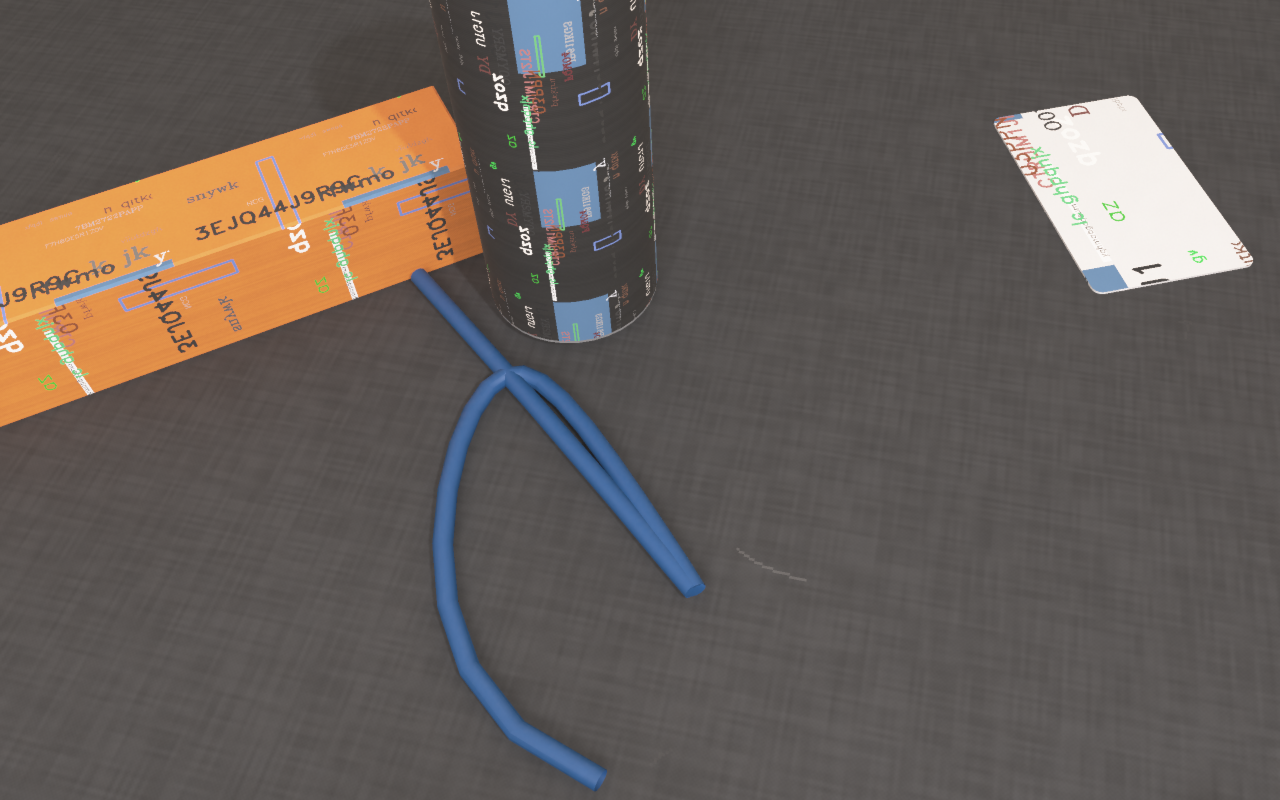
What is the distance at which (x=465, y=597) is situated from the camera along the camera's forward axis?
307 mm

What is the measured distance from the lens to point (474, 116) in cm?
29.1

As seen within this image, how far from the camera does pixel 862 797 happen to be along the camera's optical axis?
27.1cm

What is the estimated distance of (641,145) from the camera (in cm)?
31.0

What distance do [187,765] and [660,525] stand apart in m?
0.132

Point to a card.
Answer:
(1120,195)

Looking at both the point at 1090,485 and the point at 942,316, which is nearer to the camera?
the point at 1090,485

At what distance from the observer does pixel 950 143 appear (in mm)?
405

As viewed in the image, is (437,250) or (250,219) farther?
(437,250)

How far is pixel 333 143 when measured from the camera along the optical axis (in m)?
0.360

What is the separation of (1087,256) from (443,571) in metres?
0.225

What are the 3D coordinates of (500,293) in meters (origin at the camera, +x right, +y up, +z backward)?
(-0.042, 0.032, -0.350)

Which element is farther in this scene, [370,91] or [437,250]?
[370,91]

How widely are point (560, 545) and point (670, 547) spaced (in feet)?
0.102

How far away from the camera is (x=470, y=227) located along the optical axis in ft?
1.218

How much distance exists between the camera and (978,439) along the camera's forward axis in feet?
1.084

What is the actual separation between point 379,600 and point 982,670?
157 millimetres

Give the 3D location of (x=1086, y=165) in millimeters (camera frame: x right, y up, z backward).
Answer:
(153, 80, -395)
